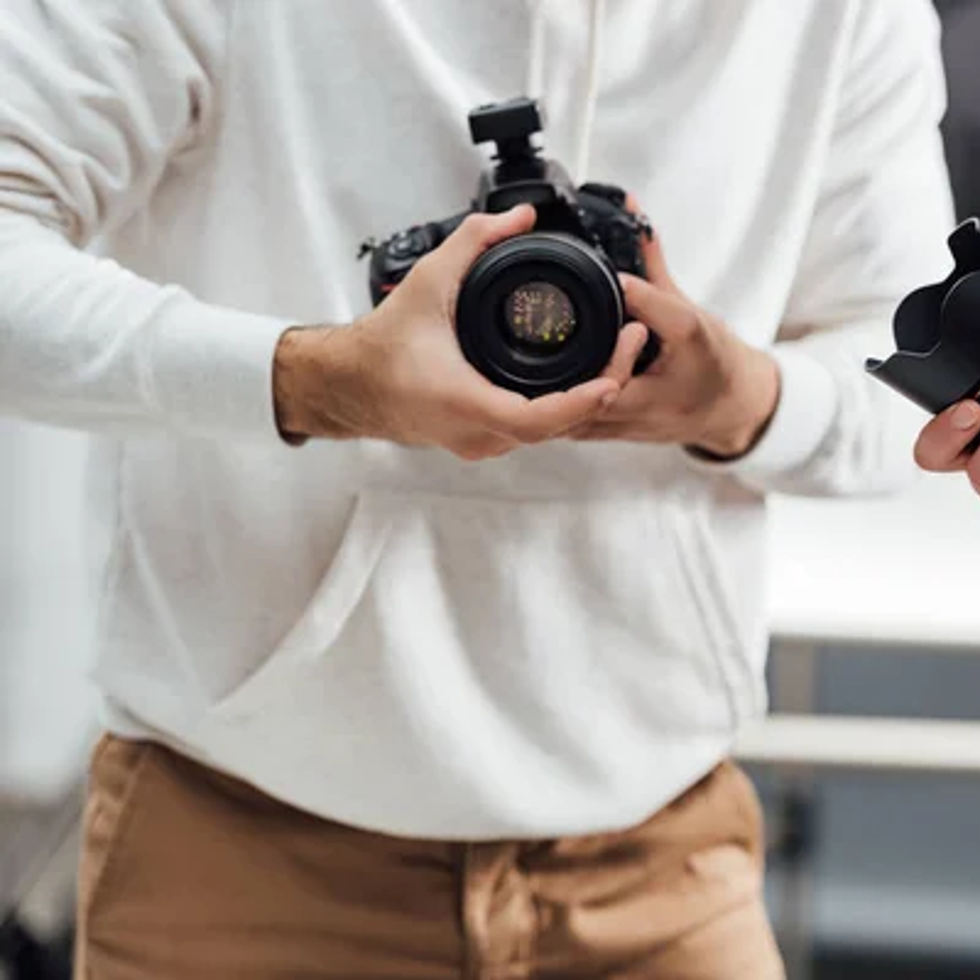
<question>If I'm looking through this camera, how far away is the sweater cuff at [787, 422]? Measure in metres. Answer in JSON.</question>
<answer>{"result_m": 1.397}</answer>
